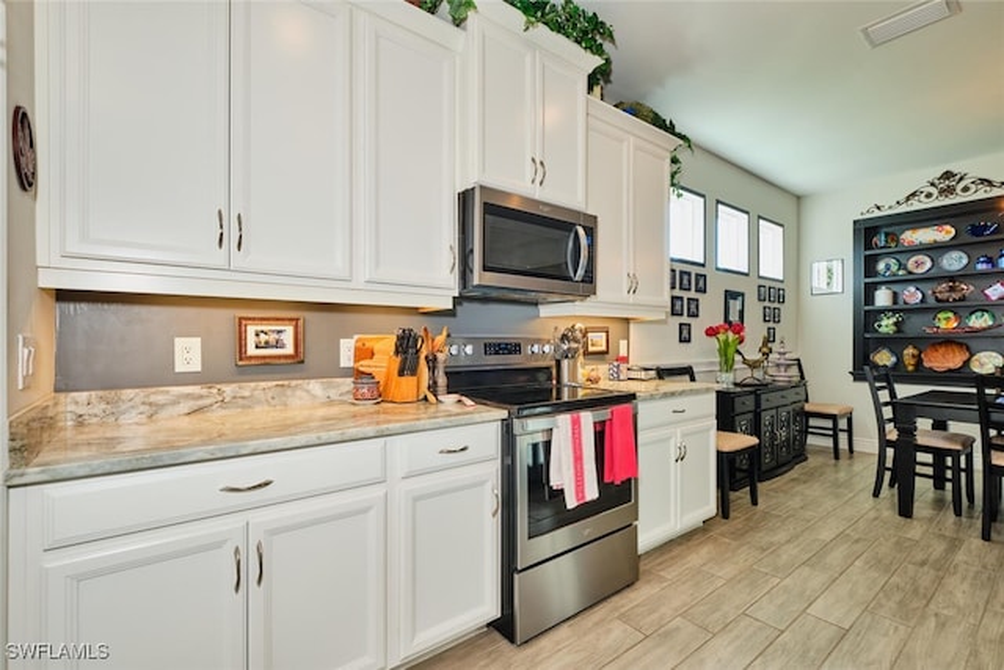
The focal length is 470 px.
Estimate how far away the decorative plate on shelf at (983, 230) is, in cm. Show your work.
Opposite edges: (966, 231), (999, 227)
True size ~ 29.8 cm
Size in the image = sqrt((999 - 966)**2 + (231 - 227)**2) = 33 px
Distance = focal length * true size / size in the image = 470 * 29.8 / 33 = 424.4 cm
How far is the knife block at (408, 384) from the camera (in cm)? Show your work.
Opposite edges: (394, 353), (394, 402)
True size ~ 20.6 cm
Size in the image = 402 - 353 = 49 px
Distance = focal length * true size / size in the image = 470 * 20.6 / 49 = 197.6 cm
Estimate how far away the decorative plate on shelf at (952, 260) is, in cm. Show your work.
Opposite edges: (938, 260), (969, 260)
True size ~ 29.5 cm
Size in the image = 969 - 938 = 31 px
Distance = focal length * true size / size in the image = 470 * 29.5 / 31 = 447.3 cm
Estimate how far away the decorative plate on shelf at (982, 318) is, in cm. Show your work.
Opposite edges: (964, 320), (996, 318)
True size ~ 29.3 cm
Size in the image = sqrt((996 - 964)**2 + (320 - 318)**2) = 32 px
Distance = focal length * true size / size in the image = 470 * 29.3 / 32 = 430.3 cm
